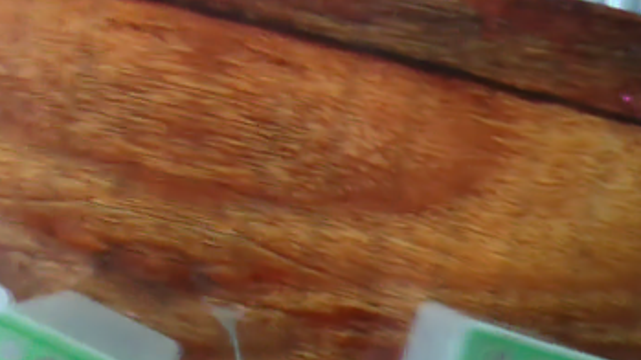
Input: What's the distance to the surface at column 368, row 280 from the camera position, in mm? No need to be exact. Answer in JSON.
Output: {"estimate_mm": 498}
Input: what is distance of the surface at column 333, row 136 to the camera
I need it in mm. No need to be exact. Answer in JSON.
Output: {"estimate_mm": 499}
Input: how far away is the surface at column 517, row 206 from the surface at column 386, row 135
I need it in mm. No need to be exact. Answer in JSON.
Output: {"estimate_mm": 90}
